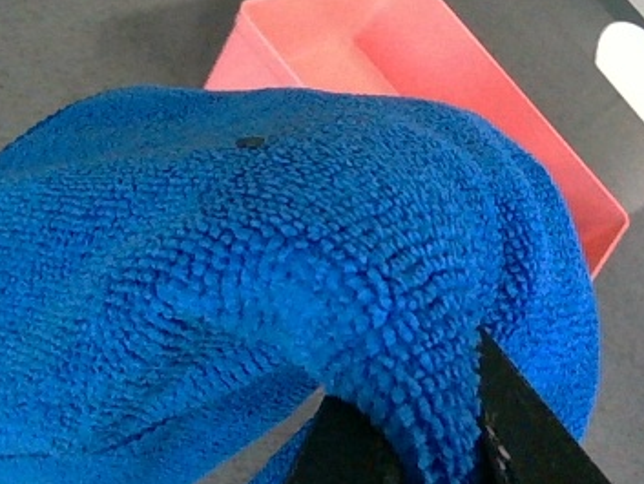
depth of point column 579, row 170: 659 millimetres.
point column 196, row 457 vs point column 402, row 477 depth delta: 76 millimetres.
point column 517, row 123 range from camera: 673 millimetres.
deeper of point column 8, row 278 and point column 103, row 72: Point column 103, row 72.
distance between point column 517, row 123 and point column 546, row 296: 585 millimetres.
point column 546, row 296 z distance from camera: 120 millimetres.
